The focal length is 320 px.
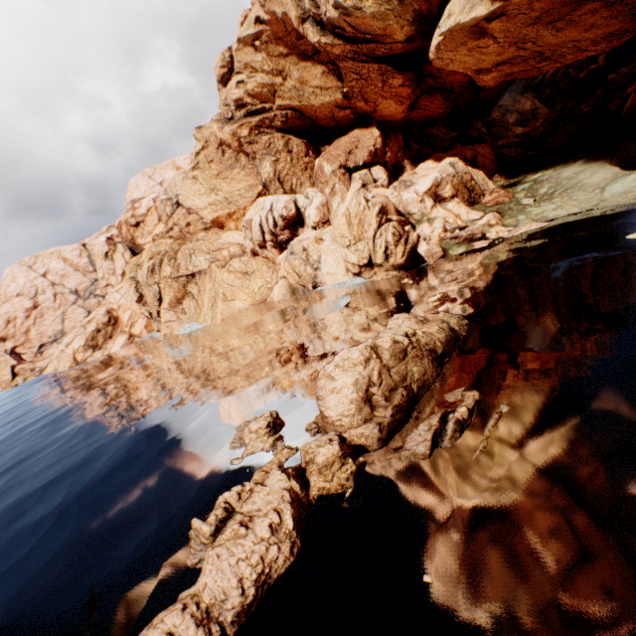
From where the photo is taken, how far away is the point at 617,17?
937 inches

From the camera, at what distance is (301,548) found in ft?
26.1

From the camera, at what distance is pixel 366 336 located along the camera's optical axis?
63.3ft

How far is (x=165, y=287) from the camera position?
169 feet

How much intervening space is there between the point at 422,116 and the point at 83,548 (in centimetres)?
5053

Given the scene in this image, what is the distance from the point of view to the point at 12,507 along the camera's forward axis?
1609cm

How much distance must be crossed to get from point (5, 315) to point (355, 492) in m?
103

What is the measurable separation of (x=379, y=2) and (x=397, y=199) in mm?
16473

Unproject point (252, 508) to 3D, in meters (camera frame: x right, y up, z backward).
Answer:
(-1.85, -5.41, -9.04)

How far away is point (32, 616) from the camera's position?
9.23 m

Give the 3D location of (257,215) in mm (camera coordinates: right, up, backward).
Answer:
(-8703, 14888, -46031)

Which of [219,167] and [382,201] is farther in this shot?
[219,167]

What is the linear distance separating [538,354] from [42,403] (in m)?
50.5

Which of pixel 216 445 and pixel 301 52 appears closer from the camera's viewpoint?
pixel 216 445

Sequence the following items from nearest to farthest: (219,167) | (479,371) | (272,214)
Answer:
(479,371)
(272,214)
(219,167)

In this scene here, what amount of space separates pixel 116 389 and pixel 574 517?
116 ft

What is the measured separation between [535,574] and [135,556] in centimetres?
1075

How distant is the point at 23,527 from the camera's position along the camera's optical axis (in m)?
14.0

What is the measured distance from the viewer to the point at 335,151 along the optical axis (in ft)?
128

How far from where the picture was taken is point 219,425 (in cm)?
1584

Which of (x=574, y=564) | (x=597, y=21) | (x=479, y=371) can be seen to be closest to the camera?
(x=574, y=564)

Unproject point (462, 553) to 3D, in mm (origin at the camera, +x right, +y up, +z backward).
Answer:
(2950, -4795, -6488)

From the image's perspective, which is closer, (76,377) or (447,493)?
(447,493)
